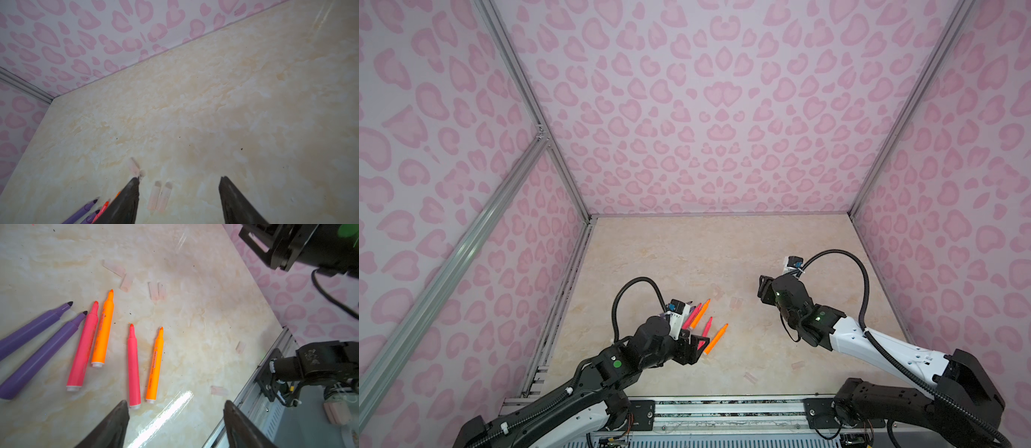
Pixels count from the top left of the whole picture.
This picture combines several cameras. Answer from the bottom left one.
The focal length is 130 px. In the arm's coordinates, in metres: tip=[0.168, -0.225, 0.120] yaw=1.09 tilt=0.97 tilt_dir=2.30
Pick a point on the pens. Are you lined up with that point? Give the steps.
Pens: at (133, 367)
Where the gripper would land if it went straight down: (139, 403)
Offset right in the picture: about -0.013 m
Offset up in the picture: about 0.045 m
Picture right, in the arm's axes = (cos(yaw), sin(yaw)) = (cos(1.09), sin(1.09)) = (0.462, 0.887)
Picture up, in the arm's axes = (-sin(yaw), cos(yaw)) = (-0.887, 0.462)
Move = offset right * picture right + offset up * picture up = -0.013 * (0.462, 0.887) + 0.045 * (-0.887, 0.462) = (-0.046, 0.009) m
Target = tip + move = (0.168, -0.225) + (-0.046, 0.009) = (0.122, -0.216) m
Distance to move = sqrt((-0.046)^2 + 0.009^2) = 0.047 m
Lined up (within 0.02 m)? 0.047 >= 0.02, so no
